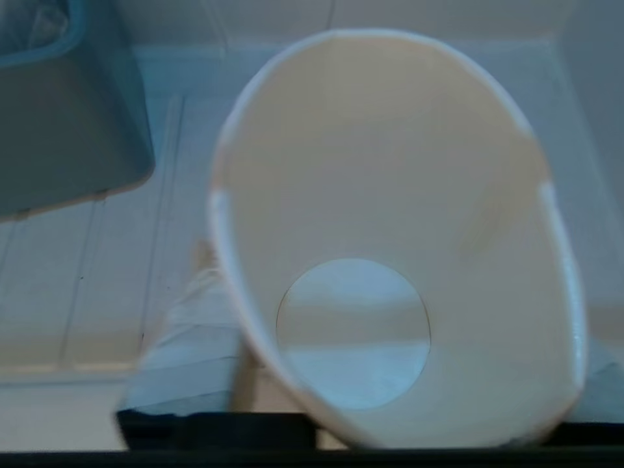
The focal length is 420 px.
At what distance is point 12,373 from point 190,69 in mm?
321

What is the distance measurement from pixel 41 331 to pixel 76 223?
3.79 inches

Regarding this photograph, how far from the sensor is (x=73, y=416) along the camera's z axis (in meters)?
0.322

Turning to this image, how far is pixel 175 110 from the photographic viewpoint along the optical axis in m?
0.427

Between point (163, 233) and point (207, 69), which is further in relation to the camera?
point (207, 69)

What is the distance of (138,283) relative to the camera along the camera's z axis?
0.360 m

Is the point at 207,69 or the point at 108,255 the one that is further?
the point at 207,69

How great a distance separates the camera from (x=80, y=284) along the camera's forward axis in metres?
0.360

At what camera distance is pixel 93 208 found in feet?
1.266

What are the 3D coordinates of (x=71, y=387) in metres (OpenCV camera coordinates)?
(-0.186, 0.119, 0.330)

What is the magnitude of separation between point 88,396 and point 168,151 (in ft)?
0.728

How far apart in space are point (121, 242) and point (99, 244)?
0.019 metres

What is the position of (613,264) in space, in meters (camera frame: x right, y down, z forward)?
(0.271, 0.027, 0.369)

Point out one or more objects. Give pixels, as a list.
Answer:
- cup [387,234]

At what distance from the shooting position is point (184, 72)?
1.458ft

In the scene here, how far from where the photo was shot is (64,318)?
35.0 cm

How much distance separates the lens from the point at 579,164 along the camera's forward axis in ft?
1.338
